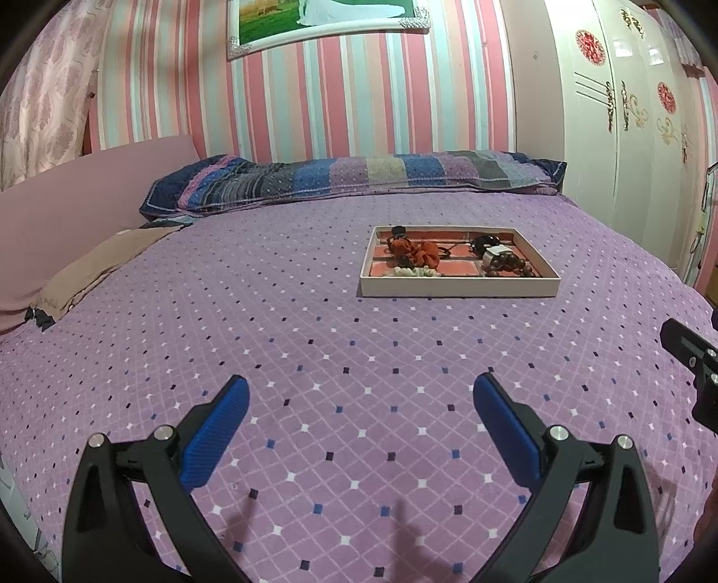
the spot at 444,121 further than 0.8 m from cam Yes
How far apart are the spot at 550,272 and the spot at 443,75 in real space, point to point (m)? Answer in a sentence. From the spot at 550,272 to the spot at 443,75 it is 1.607 m.
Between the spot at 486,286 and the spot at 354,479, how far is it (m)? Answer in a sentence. The spot at 486,286 lies at a distance from the spot at 354,479 of about 0.322 m.
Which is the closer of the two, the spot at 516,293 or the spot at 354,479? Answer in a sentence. Of the spot at 516,293 and the spot at 354,479, the camera is closer to the spot at 354,479.
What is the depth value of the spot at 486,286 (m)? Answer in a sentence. The range from the camera to the spot at 486,286 is 0.386 m.
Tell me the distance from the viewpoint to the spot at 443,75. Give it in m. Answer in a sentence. The camera is separated from the spot at 443,75 by 1.265 m.
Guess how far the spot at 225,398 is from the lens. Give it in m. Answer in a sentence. The camera is separated from the spot at 225,398 by 0.088 m.
